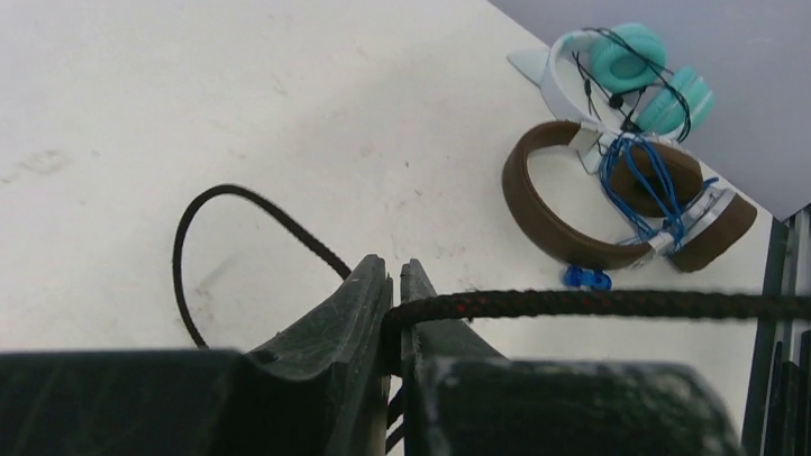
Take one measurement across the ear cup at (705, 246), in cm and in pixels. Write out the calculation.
Physical size: about 8.1 cm
Edges: (679, 270), (750, 205)
Size in the image = sqrt((750 - 679)^2 + (270 - 205)^2) = 96 px
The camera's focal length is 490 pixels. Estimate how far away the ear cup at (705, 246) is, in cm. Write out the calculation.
Distance = focal length * physical size / size in the image = 490 * 8.1 / 96 = 41.3 cm
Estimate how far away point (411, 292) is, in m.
0.113
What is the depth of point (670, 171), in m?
0.425
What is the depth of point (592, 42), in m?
0.577
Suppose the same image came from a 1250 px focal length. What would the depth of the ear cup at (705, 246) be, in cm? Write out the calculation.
Distance = focal length * physical size / size in the image = 1250 * 8.1 / 96 = 105.5 cm
